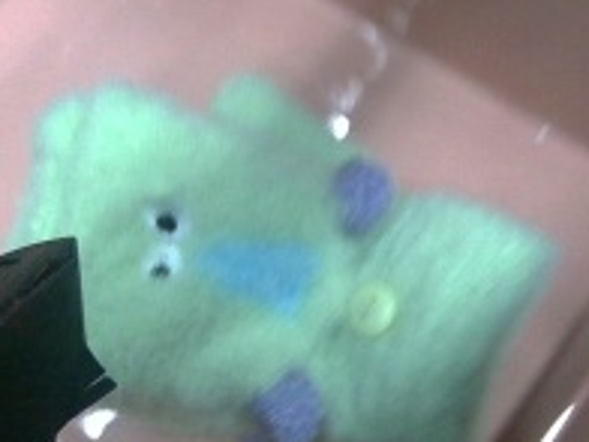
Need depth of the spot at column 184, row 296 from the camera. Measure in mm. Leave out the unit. 134
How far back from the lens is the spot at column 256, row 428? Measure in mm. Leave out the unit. 131
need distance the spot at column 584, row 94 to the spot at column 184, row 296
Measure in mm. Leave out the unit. 111
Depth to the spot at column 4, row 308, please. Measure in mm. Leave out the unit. 76
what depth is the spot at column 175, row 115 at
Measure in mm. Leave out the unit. 140
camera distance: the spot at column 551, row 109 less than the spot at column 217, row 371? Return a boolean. False
